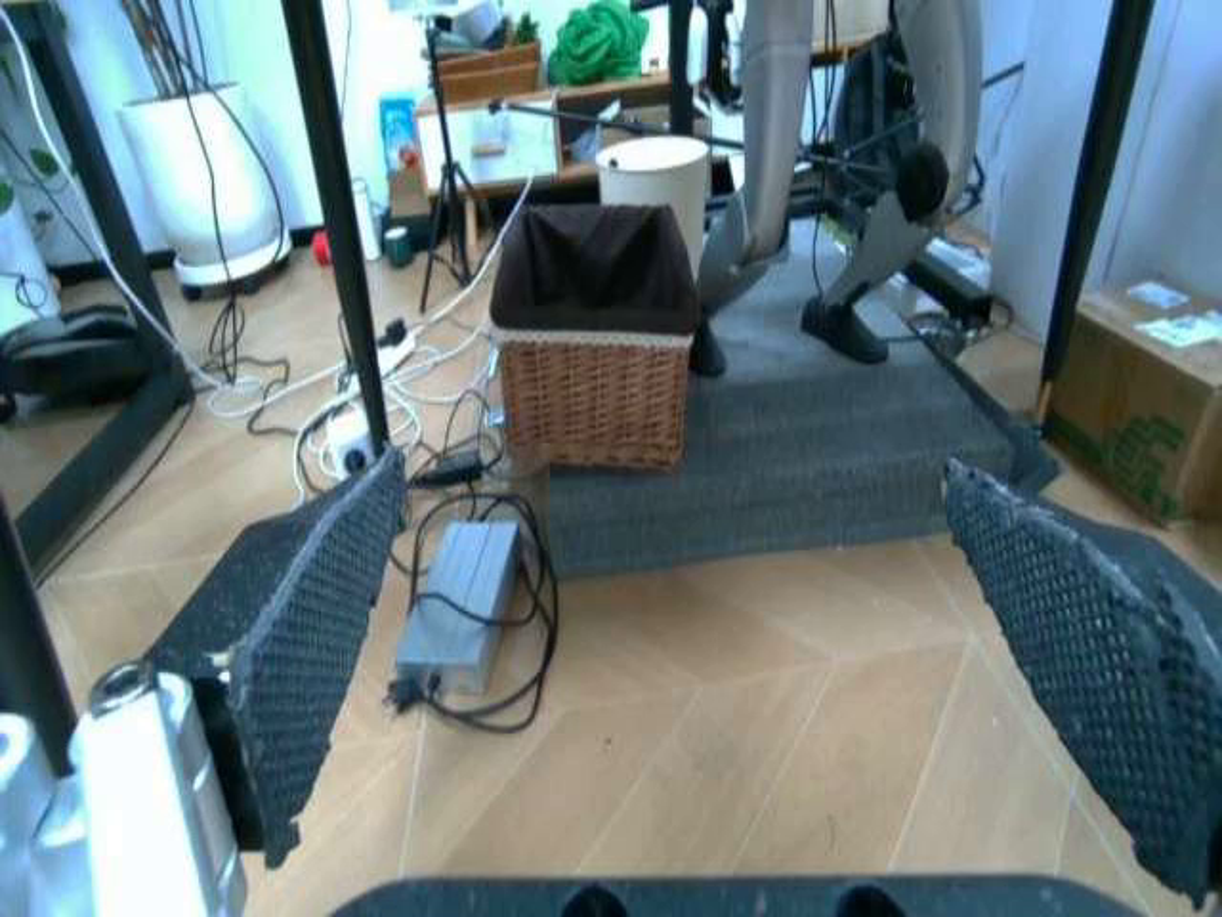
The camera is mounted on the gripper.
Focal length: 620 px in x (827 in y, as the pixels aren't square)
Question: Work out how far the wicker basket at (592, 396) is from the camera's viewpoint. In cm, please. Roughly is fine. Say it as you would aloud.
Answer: ninety-nine centimetres

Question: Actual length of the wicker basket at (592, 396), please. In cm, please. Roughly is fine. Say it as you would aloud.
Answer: twenty-nine centimetres

